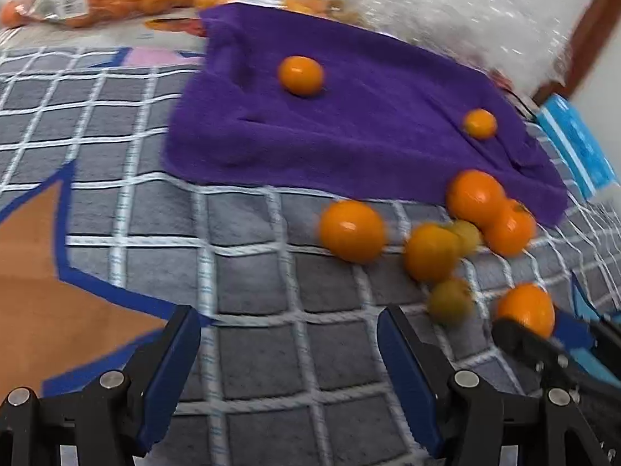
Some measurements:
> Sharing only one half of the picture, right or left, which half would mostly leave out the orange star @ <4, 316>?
Right.
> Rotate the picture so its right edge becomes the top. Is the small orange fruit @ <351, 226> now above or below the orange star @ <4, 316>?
Above.
